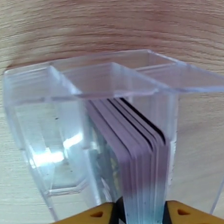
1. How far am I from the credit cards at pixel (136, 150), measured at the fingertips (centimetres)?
4.2 centimeters
